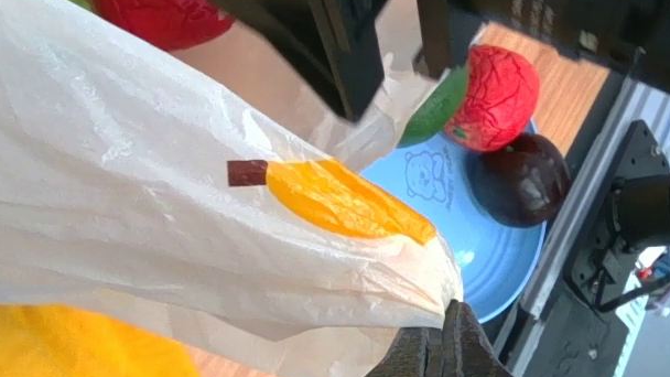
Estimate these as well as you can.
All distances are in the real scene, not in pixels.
What's the spatial distance between the spot at pixel (x=515, y=84) and the spot at pixel (x=468, y=372)? -> 14.7 inches.
Work out how far the spot at pixel (x=468, y=372) is from the camera's viewpoint. -> 4.0 inches.
Quick one: the spot at pixel (x=364, y=47) or the spot at pixel (x=497, y=148), which is farther out from the camera? -> The spot at pixel (x=497, y=148).
Distance to the spot at pixel (x=540, y=111) exceeds distance to the spot at pixel (x=515, y=84) by how much? -> 4.8 inches.
The spot at pixel (x=553, y=337) and the spot at pixel (x=585, y=41): distance? -> 15.4 inches.
Are the camera and the spot at pixel (x=553, y=337) less than 36 inches apart? (Y/N) -> Y.
The spot at pixel (x=585, y=41) is less than 10 inches from camera, true? (Y/N) -> Y.
